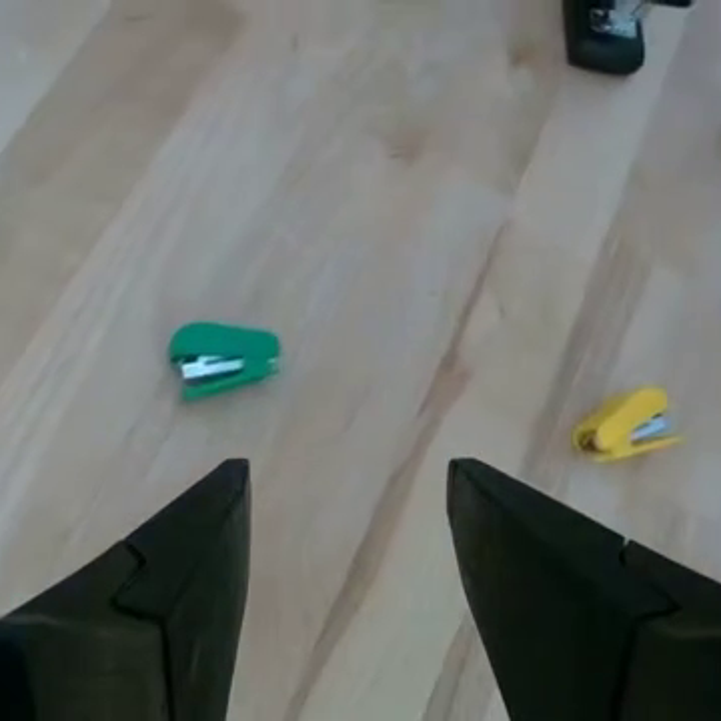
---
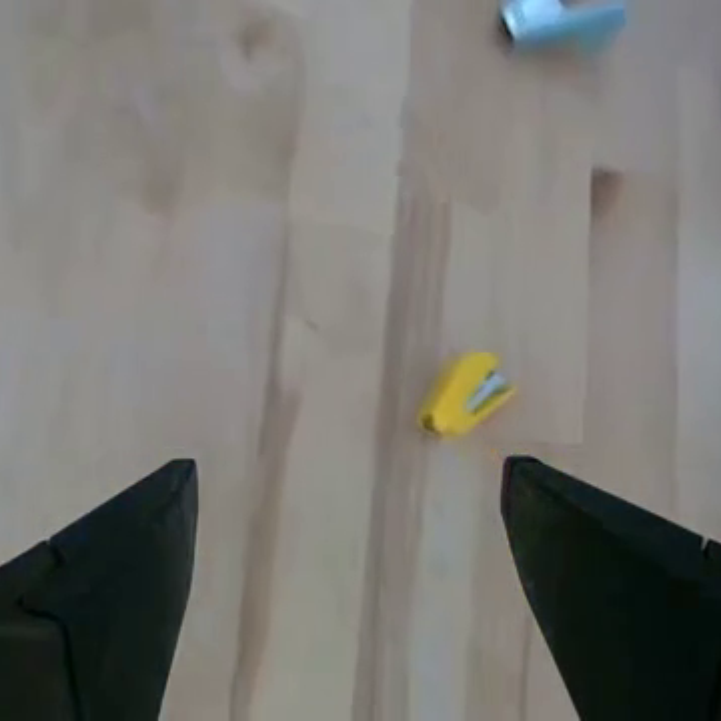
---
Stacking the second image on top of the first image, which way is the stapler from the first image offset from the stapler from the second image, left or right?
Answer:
right
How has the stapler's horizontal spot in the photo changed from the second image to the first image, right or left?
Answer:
right
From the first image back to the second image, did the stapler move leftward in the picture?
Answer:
yes
